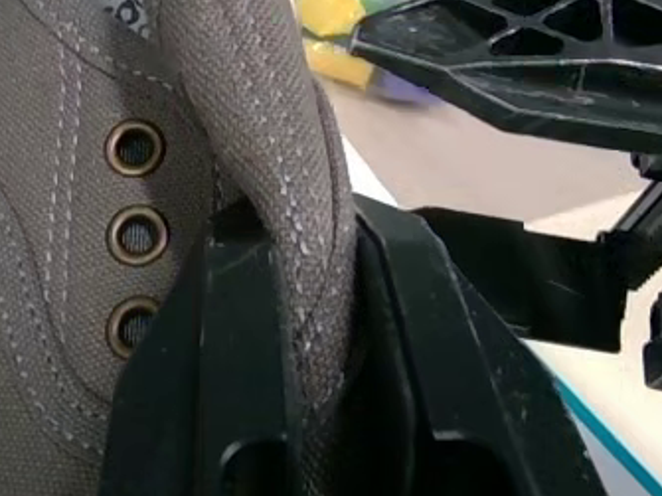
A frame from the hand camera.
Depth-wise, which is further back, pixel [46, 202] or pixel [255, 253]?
pixel [46, 202]

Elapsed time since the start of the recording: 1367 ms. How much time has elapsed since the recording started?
The elapsed time is 1367 ms.

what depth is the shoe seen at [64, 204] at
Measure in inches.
3.8 inches

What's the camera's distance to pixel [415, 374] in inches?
2.6 inches

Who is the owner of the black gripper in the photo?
The photo cannot tell.

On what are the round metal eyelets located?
On the grey-brown shoe.

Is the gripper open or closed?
The gripper is closed on a piece of fabric.

